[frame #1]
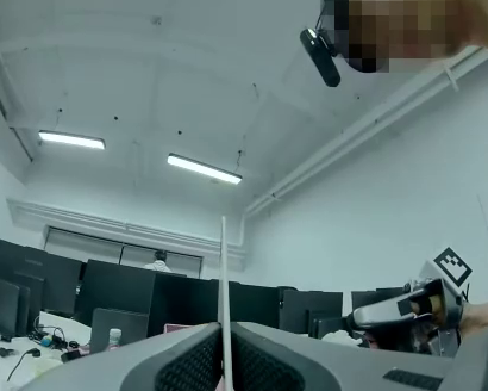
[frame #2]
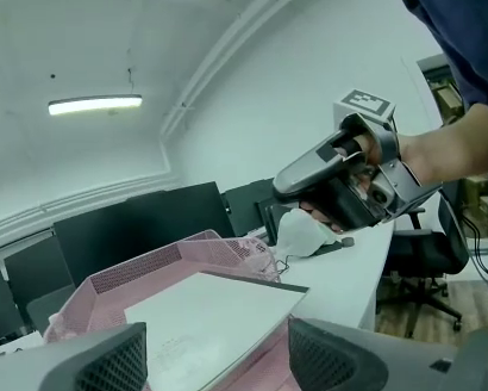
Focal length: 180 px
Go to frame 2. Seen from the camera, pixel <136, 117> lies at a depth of 2.88 m.
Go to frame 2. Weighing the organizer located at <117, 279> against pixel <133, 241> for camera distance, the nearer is the organizer located at <117, 279>.
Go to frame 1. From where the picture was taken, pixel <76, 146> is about 2.47 m away.
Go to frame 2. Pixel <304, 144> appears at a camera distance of 2.00 m.
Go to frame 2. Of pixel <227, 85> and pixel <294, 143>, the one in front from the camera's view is pixel <294, 143>.
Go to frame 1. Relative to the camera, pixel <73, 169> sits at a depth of 2.67 m.
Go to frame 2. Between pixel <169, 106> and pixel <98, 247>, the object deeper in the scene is pixel <169, 106>.
